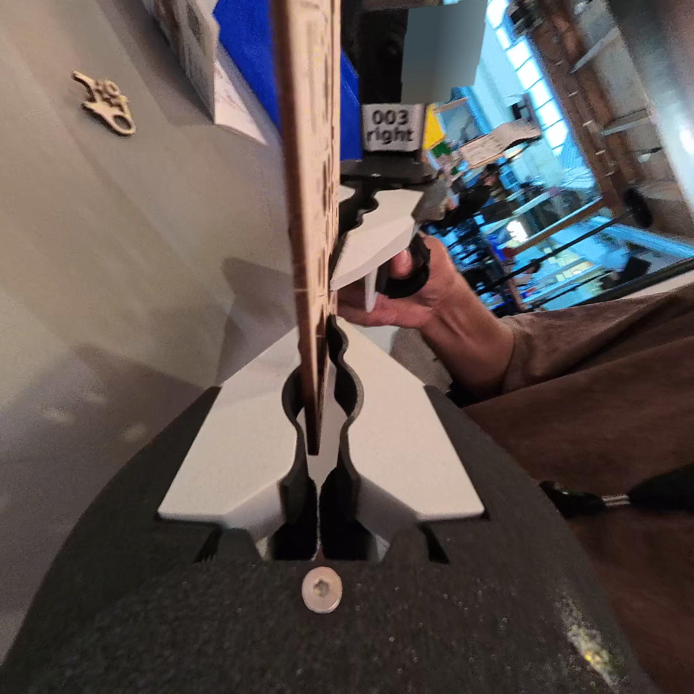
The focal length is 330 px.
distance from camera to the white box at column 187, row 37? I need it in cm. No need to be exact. Approximately 28 centimeters.
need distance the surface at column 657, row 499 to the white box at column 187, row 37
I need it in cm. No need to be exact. 51 centimeters
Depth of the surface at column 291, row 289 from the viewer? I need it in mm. 302 millimeters.
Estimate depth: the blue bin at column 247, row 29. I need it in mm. It's about 420 millimeters away.
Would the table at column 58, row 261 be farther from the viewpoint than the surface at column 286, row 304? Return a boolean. false
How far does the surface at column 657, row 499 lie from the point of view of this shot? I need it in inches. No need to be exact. Its depth is about 10 inches.
